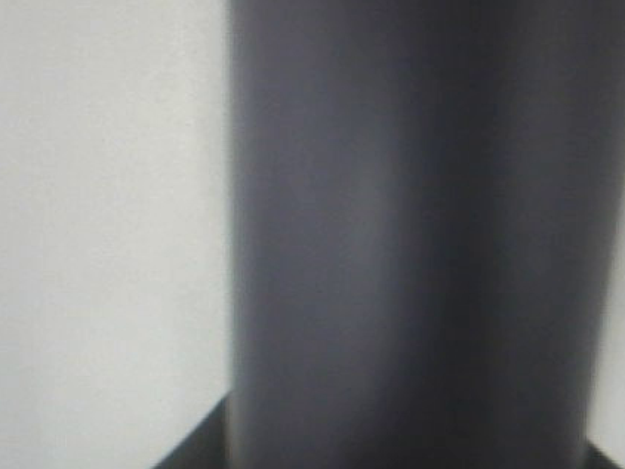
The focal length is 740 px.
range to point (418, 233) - 6.7 cm
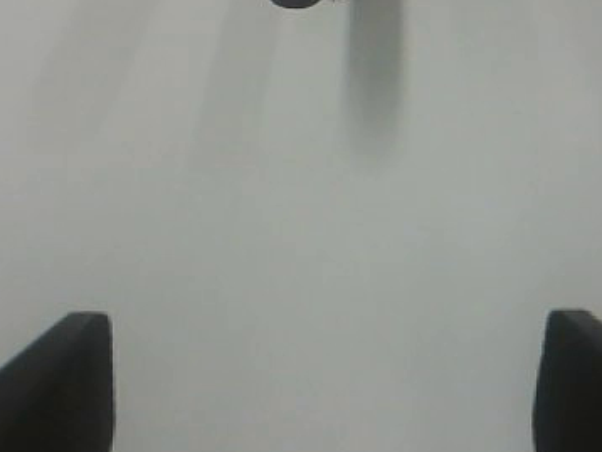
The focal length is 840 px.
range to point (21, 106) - 45.9 cm
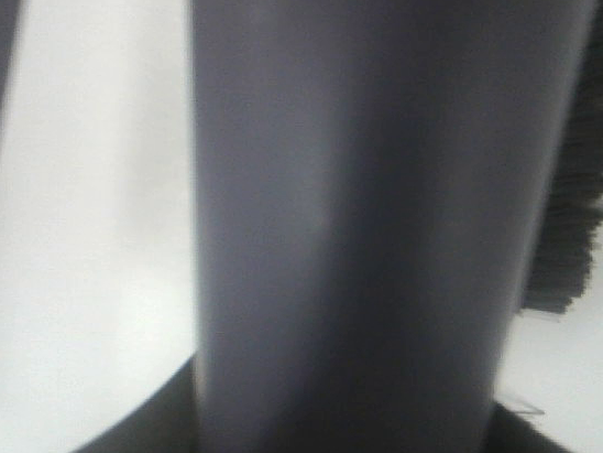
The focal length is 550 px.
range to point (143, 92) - 12.4 cm
